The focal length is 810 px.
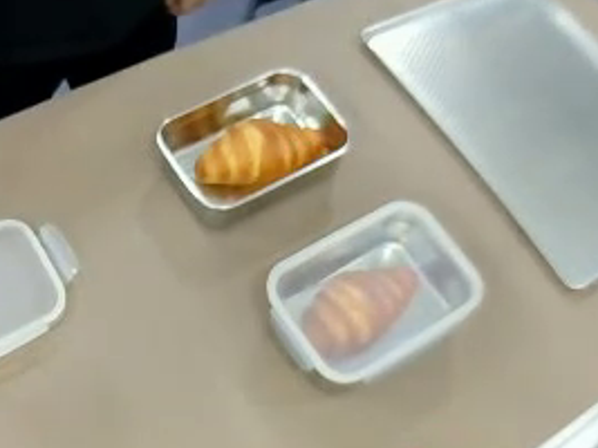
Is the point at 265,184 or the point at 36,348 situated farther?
the point at 265,184

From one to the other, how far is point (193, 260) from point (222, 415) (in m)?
0.163

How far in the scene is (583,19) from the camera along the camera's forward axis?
1.098 m

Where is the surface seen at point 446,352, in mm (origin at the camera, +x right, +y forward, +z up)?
(150, 800, -126)

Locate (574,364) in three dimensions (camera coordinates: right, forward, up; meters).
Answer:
(0.292, 0.815, -0.142)

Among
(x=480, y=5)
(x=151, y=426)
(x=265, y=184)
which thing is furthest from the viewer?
(x=480, y=5)

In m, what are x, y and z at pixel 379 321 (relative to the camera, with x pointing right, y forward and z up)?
(0.079, 0.776, -0.092)

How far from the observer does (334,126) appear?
86.4 centimetres

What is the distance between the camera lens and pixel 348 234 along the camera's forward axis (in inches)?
30.65

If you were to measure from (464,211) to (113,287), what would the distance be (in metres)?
0.389

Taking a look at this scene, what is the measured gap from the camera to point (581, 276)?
86.8 centimetres

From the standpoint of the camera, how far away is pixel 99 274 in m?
0.784

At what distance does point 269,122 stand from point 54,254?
26.3 centimetres

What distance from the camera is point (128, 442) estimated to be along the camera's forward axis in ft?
2.299

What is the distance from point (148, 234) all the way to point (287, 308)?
6.31 inches

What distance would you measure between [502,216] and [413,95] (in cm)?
18.0

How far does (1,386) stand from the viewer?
2.319ft

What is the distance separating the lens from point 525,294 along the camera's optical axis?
2.783 ft

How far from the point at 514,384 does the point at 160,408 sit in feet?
1.154

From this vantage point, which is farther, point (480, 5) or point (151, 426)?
point (480, 5)

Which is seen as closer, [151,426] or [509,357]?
[151,426]

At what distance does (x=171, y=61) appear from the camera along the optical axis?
3.070ft

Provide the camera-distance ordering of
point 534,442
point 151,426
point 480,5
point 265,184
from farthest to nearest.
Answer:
point 480,5, point 265,184, point 534,442, point 151,426
